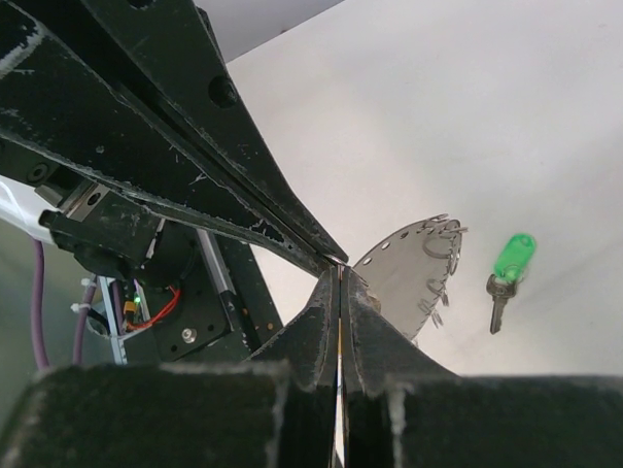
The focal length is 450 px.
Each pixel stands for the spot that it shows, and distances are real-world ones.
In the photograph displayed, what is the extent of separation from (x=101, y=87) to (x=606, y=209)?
415mm

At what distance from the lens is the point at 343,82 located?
0.527 m

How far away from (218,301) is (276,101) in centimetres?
25.5

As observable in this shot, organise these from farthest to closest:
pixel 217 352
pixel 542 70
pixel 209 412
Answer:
1. pixel 542 70
2. pixel 217 352
3. pixel 209 412

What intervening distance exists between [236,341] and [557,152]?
1.166 feet

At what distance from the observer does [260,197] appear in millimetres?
137

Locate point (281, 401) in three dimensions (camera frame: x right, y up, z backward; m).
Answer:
(-0.002, -0.012, -0.033)

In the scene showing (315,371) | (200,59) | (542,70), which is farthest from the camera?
(542,70)

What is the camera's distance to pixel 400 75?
50.6 centimetres

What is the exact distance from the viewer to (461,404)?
0.031m

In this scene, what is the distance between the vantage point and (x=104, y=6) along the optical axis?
87 mm

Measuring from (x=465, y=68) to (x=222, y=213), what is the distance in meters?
0.444

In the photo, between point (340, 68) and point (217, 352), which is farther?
point (340, 68)

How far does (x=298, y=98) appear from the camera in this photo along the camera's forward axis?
21.13 inches

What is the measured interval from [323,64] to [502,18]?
8.57 inches

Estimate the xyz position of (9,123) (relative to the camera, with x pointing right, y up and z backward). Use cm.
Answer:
(-5.6, 2.1, -8.7)

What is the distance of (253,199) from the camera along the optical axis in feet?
0.446

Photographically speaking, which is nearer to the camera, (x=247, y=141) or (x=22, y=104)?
(x=22, y=104)

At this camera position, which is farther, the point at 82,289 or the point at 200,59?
the point at 82,289

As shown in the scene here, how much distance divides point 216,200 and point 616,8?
549 mm

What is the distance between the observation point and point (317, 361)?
0.078 meters

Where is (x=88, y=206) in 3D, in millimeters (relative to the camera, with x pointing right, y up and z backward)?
(-167, 21, -346)

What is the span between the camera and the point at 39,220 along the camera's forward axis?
1.112 ft
